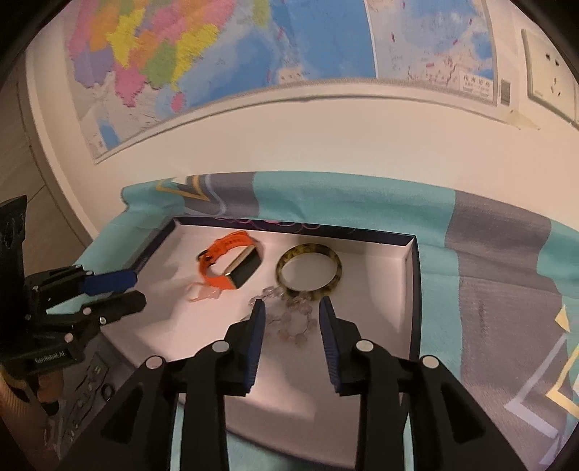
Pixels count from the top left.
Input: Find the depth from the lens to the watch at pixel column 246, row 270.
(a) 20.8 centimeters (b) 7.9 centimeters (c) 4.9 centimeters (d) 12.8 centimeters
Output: a
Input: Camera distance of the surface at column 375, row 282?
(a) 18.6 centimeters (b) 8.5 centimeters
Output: a
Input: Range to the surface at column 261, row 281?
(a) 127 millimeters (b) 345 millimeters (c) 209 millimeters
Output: c
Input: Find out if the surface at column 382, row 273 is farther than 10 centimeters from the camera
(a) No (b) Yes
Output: b
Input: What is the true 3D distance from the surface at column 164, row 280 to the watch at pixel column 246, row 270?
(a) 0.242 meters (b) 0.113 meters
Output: b
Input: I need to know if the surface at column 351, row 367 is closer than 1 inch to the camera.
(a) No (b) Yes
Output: a
